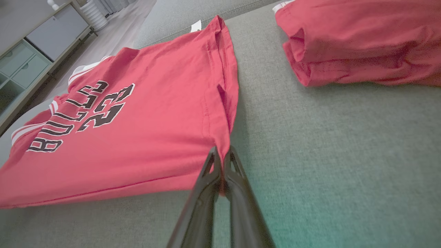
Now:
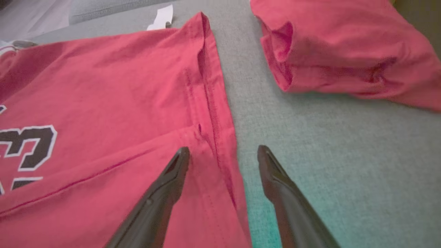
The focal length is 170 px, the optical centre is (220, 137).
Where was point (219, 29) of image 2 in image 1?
[249, 42]
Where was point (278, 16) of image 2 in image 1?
[296, 23]
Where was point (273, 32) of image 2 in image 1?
[291, 38]
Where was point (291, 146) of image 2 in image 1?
[314, 133]
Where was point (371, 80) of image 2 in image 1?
[396, 65]
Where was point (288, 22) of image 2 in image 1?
[301, 28]
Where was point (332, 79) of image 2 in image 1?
[352, 70]
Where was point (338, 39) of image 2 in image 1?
[351, 33]
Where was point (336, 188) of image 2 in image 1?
[359, 169]
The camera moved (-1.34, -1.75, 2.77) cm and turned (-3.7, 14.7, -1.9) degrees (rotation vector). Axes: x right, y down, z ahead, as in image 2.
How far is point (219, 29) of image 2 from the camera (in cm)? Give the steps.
In image 1: (249, 42)
Lens distortion: small
Without the rotation = (249, 42) rotated by (3.7, -14.7, 1.9) degrees = (209, 29)
Parallax in x = 209 - 219 = -10 px
Pixels from centre = 209 - 220 = -11 px
Depth = (focal length * move right - pixels from centre * move ahead) / parallax = (170 * (-1.34) - (-11) * 2.77) / (-10) = (-227.8 - (-30.47)) / (-10) = -197.33 / (-10) = 19.7 cm
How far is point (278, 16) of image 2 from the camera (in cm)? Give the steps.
In image 1: (296, 23)
Lens distortion: small
Without the rotation = (296, 23) rotated by (3.7, -14.7, 1.9) degrees = (254, 18)
Parallax in x = 254 - 278 = -24 px
Pixels from centre = 254 - 220 = 34 px
Depth = (focal length * move right - pixels from centre * move ahead) / parallax = (170 * (-1.34) - 34 * 2.77) / (-24) = (-227.8 - 94.18) / (-24) = -321.98 / (-24) = 13.4 cm
